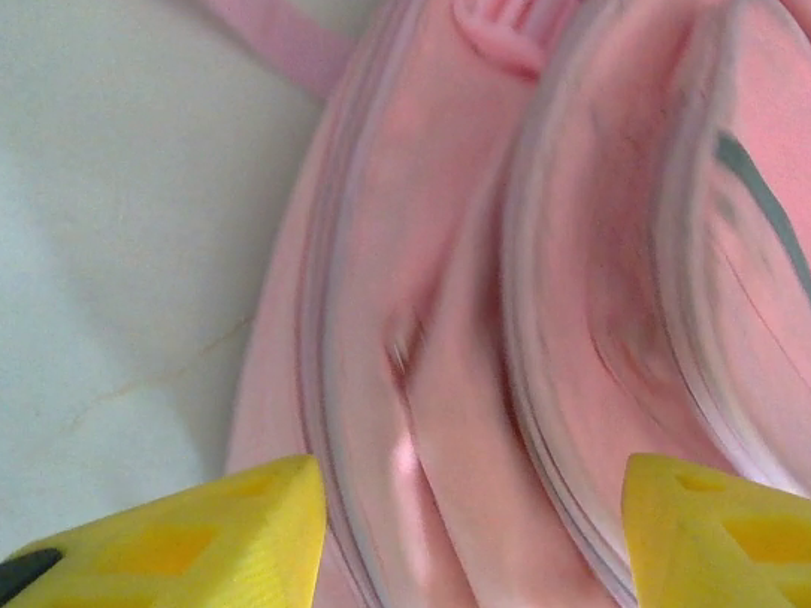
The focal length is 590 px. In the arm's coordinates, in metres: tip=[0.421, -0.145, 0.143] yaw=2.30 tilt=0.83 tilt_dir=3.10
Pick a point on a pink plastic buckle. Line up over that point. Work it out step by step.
Pink plastic buckle: at (514, 17)
Where the gripper would land: (331, 437)
Offset right in the picture ≈ 0.054 m
Offset up in the picture ≈ 0.118 m
Picture right, in the arm's axes = (cos(yaw), sin(yaw)) = (cos(2.30), sin(2.30)) = (-0.666, 0.746)
Picture up, in the arm's axes = (-sin(yaw), cos(yaw)) = (-0.746, -0.666)
Move = offset right * picture right + offset up * picture up = 0.054 * (-0.666, 0.746) + 0.118 * (-0.746, -0.666) = (-0.124, -0.038) m
Goal = tip + move = (0.421, -0.145) + (-0.124, -0.038) = (0.297, -0.183) m
Length of the move = sqrt((-0.124)^2 + (-0.038)^2) = 0.130 m
Lined up already (within 0.02 m)? 0.130 >= 0.02, so no
